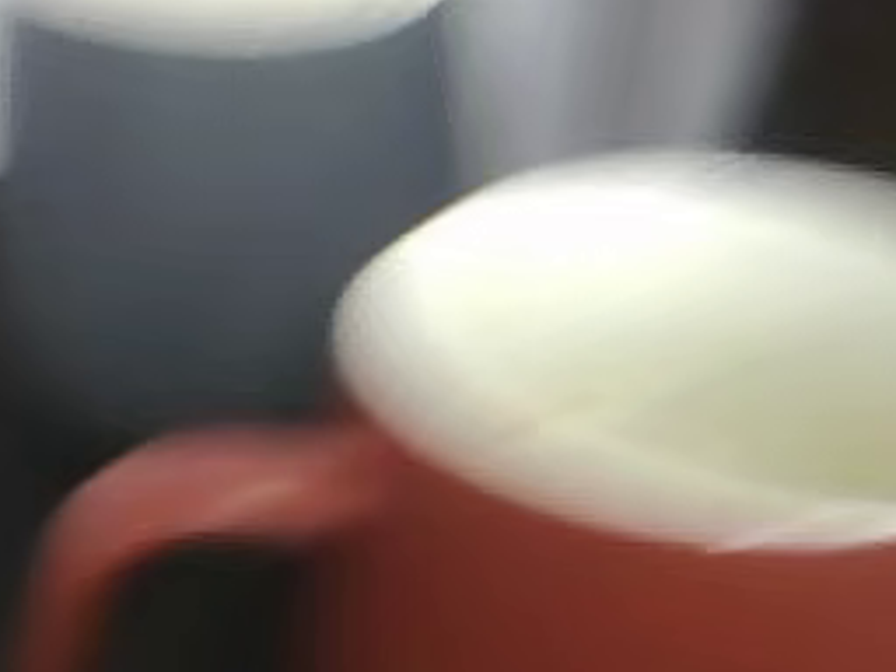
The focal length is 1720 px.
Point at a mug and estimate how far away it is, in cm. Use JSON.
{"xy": [225, 22], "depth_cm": 26.3}
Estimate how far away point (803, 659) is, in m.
0.174
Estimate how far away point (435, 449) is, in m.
0.173
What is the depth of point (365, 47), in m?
0.267
